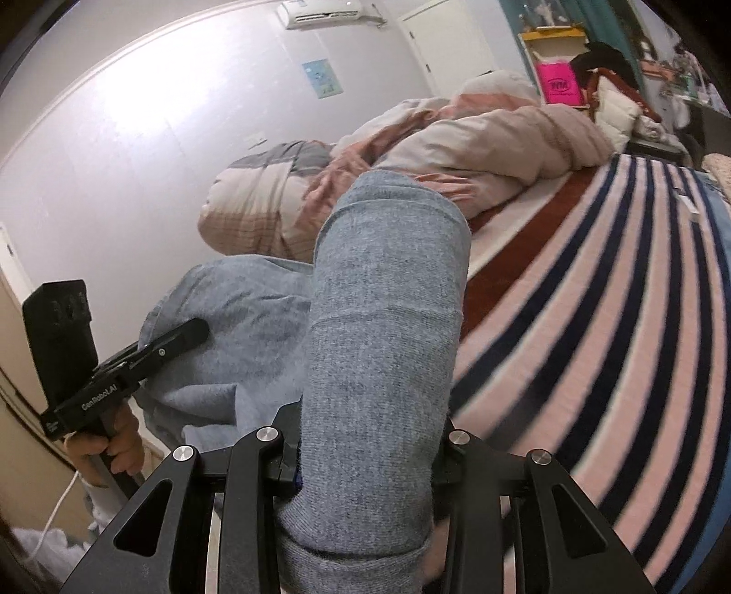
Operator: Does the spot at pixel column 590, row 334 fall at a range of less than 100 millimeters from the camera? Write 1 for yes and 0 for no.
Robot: 0
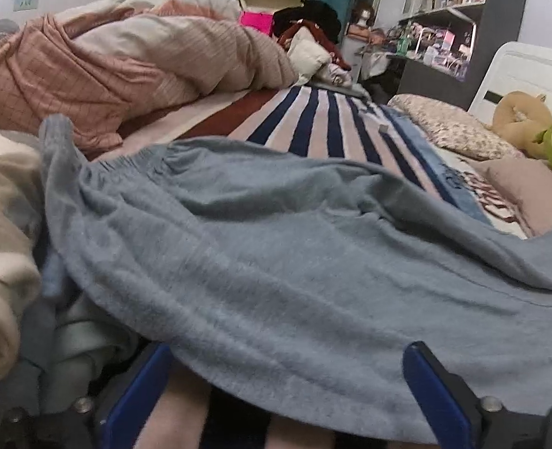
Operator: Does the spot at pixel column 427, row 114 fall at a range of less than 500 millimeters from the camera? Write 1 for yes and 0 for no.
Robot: 0
